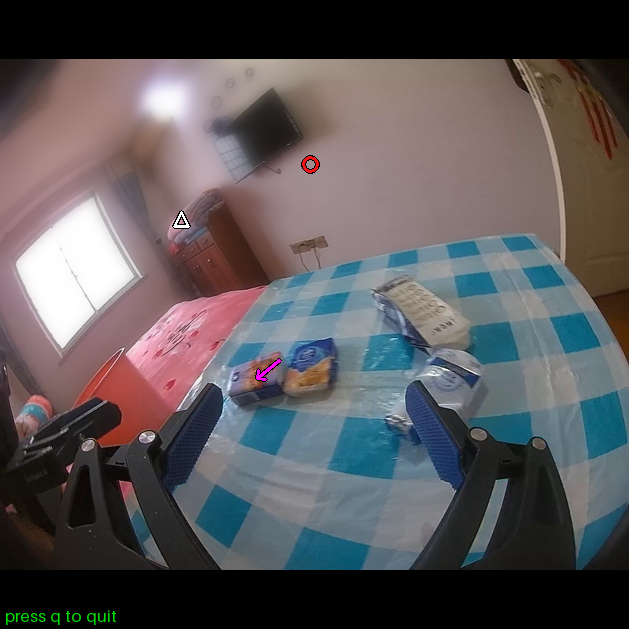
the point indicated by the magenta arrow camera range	1ft
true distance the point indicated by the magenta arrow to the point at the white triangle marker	7ft
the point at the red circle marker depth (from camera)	4ft
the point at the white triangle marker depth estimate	6ft
